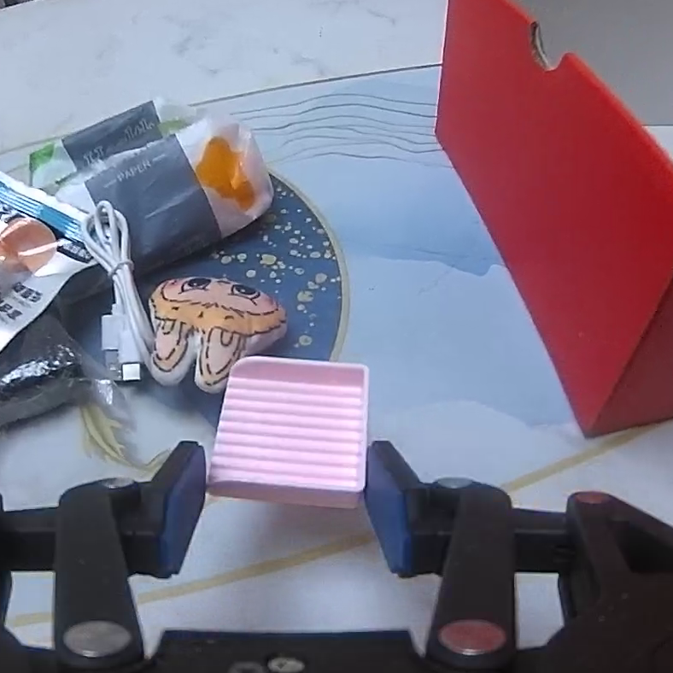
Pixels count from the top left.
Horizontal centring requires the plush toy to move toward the right.
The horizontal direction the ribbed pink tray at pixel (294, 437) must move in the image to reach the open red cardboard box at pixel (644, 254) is right.
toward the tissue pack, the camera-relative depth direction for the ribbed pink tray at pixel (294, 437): farther
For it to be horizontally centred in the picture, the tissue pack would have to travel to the right.
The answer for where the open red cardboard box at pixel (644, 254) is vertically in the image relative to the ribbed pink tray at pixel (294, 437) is up.
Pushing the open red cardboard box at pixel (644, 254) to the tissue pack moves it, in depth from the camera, farther
